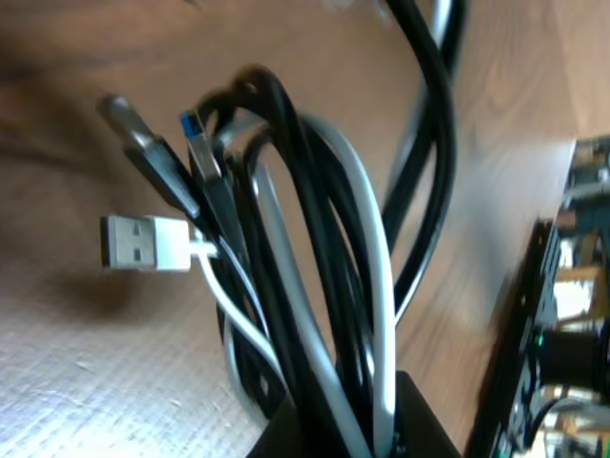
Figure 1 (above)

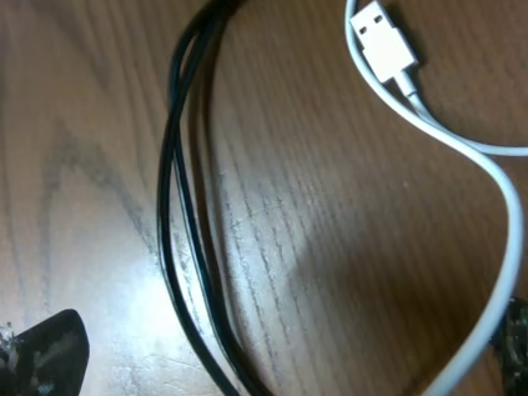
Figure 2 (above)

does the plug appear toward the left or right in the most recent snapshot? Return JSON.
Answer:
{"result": "right"}
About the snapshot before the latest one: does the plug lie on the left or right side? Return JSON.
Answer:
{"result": "left"}
